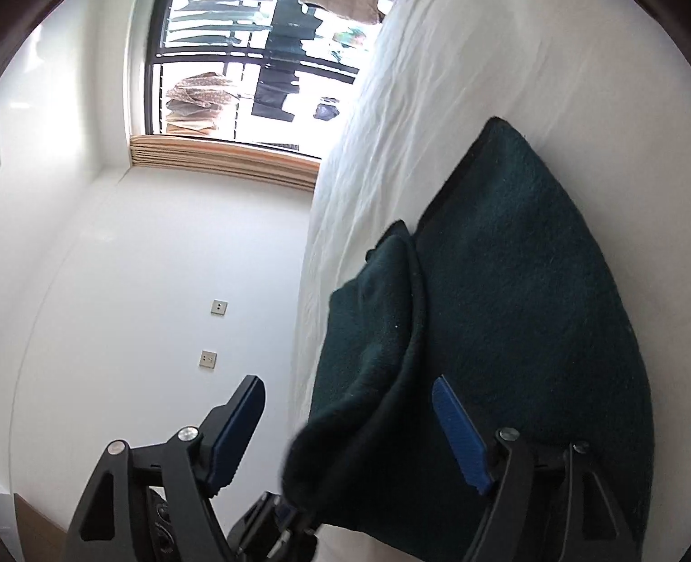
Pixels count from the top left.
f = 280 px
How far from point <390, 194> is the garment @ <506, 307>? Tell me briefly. Measured point to point, the garment @ <506, 307> and point <390, 194> are 234 millimetres apart.
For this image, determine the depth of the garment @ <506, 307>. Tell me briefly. The depth of the garment @ <506, 307> is 119 millimetres.
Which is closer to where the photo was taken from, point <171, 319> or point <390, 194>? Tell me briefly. Looking at point <171, 319> and point <390, 194>, what sits nearer the lens is point <390, 194>.
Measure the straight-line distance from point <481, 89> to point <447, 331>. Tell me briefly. Point <481, 89> and point <447, 331> sit about 197 millimetres from each other.
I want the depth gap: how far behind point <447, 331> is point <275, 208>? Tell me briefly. The difference in camera distance, point <275, 208> minus point <447, 331>, is 2051 millimetres.
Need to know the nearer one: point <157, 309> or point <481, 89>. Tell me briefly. For point <157, 309> versus point <481, 89>, closer to the camera is point <481, 89>.
